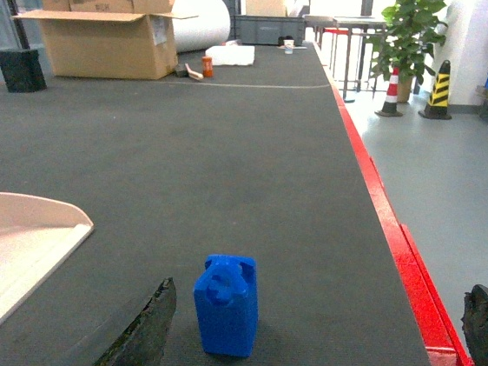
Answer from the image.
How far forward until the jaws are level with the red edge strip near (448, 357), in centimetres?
Something like 12.5 cm.
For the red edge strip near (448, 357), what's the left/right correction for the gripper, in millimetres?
Around 139 mm to the right.
